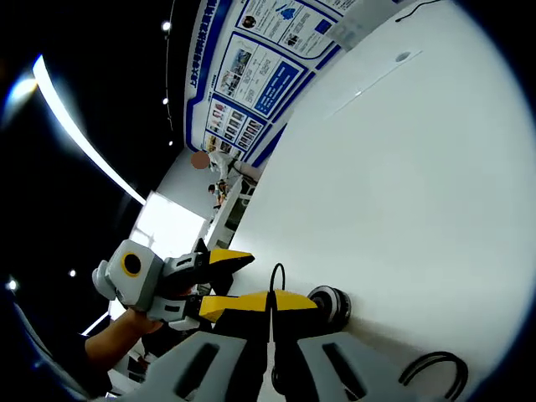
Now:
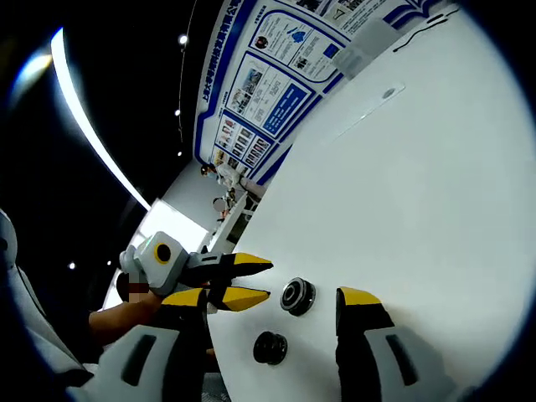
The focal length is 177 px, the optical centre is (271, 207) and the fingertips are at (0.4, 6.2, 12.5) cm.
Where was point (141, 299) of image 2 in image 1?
[125, 318]
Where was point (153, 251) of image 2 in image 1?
[121, 264]
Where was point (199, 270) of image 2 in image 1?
[175, 277]
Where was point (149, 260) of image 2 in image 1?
[118, 274]
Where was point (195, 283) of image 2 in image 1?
[172, 294]
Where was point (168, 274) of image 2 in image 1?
[142, 287]
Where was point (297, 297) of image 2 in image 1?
[331, 310]
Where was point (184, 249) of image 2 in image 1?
[157, 256]
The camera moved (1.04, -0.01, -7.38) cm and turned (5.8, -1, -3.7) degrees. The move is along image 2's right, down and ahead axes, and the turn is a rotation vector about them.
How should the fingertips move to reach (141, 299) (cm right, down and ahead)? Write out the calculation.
In image 1: (125, 318)
Lens distortion: too large to triangulate
Depth ≈ 18.4 cm
Right of the camera ≈ -19.3 cm
Down from the camera ≈ 13.7 cm
Offset = (right, down, depth) - fingertips = (-19.3, 13.7, 18.4) - (0.4, 6.2, 12.5) = (-19.7, 7.5, 5.9) cm
Between the fingers? no
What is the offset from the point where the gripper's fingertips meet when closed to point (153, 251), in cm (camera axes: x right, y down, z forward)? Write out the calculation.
In image 1: (121, 264)
Lens distortion: too large to triangulate
Depth ≈ 17.7 cm
Right of the camera ≈ -14.4 cm
Down from the camera ≈ 5.4 cm
Offset = (right, down, depth) - fingertips = (-14.4, 5.4, 17.7) - (0.4, 6.2, 12.5) = (-14.8, -0.8, 5.2) cm
Between the fingers? no
